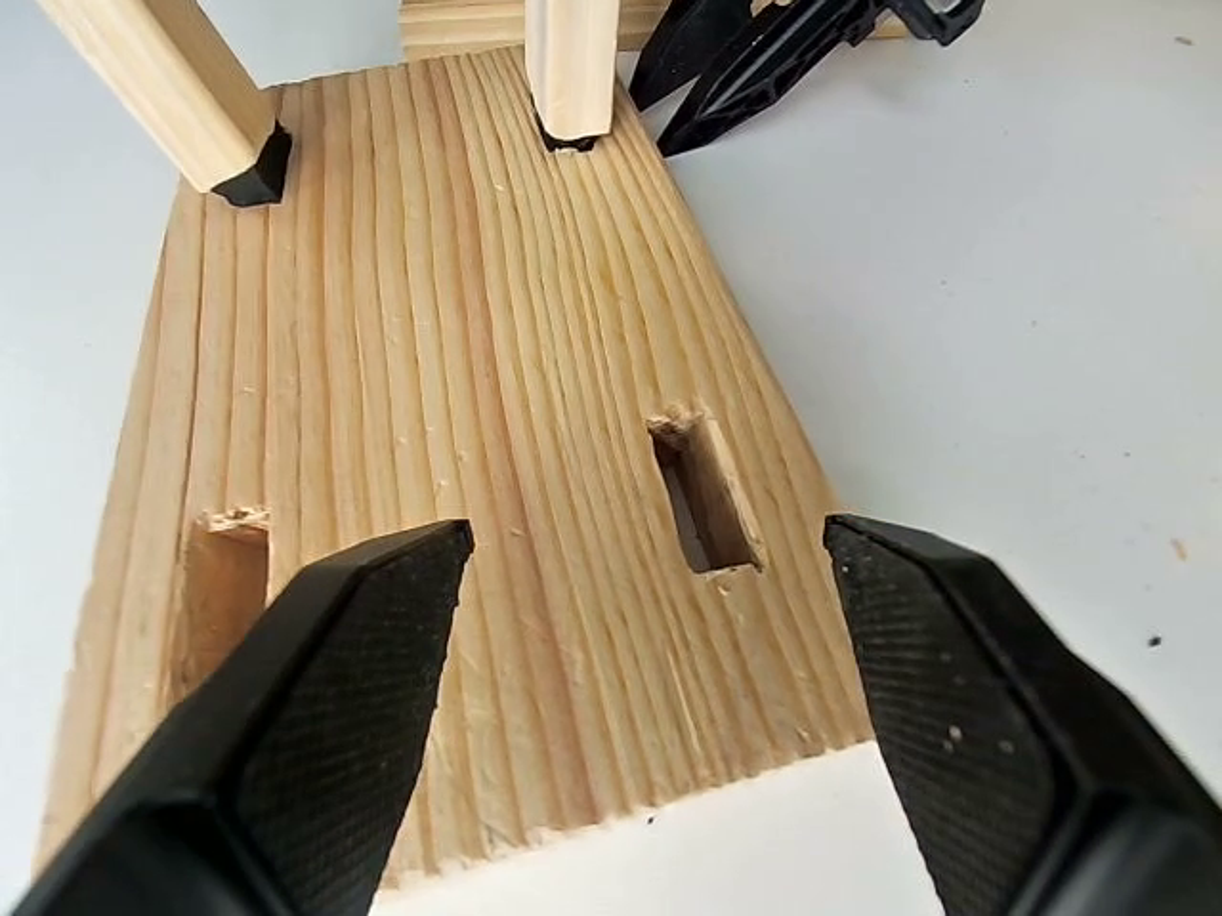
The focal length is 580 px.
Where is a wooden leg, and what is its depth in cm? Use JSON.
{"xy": [159, 52], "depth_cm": 13.7}
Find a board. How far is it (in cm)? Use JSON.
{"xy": [478, 325], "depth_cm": 14.4}
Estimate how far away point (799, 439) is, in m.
0.127
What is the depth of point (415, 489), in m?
0.122
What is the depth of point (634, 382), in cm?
13.6
